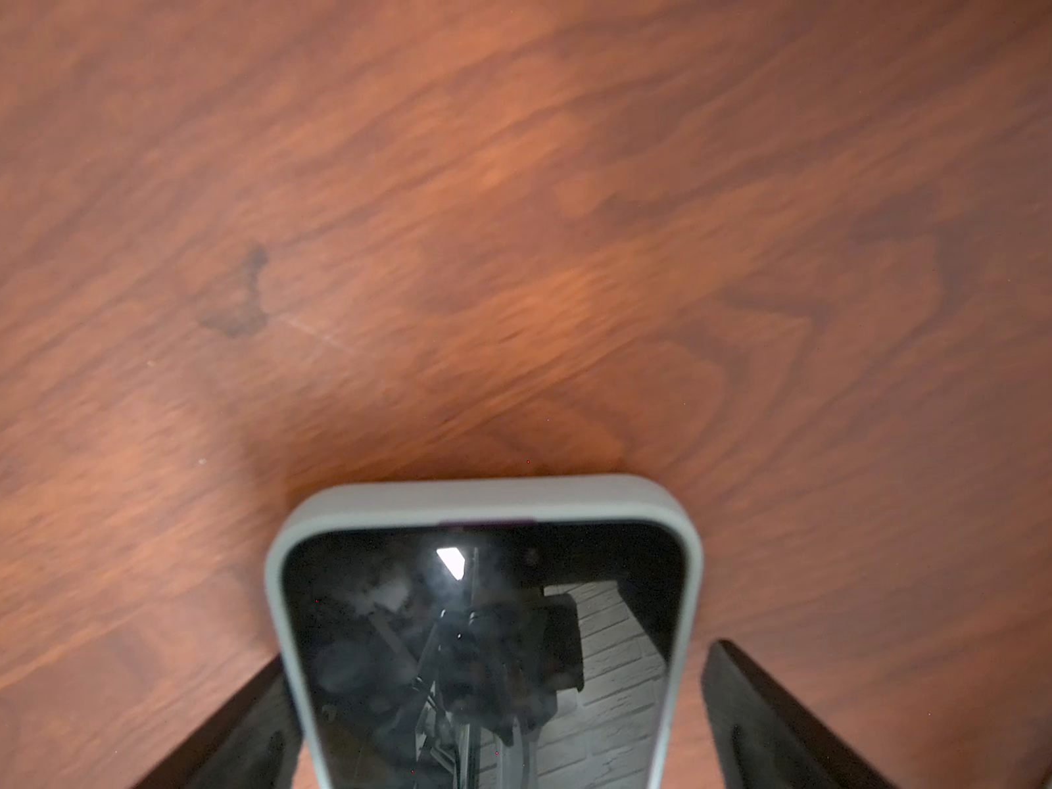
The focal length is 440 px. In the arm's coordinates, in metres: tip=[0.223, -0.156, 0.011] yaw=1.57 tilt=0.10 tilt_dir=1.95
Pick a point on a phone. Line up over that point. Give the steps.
Phone: at (486, 647)
Spot straight below the gripper: (514, 655)
Gap right in the picture ≈ -0.006 m
Gap up in the picture ≈ 0.014 m
Picture right, in the arm's axes = (cos(yaw), sin(yaw)) = (cos(1.57), sin(1.57)) = (0.001, 1.000)
Picture up, in the arm's axes = (-sin(yaw), cos(yaw)) = (-1.000, 0.001)
Move = gap right × picture right + gap up × picture up = -0.006 × (0.001, 1.000) + 0.014 × (-1.000, 0.001) = (-0.014, -0.006) m
New position = tip + move = (0.223, -0.156) + (-0.014, -0.006) = (0.209, -0.162) m
Distance to move = √((-0.014)² + (-0.006)²) = 0.015 m
Lined up before the move (within 0.02 m)? 0.015 < 0.02, so yes
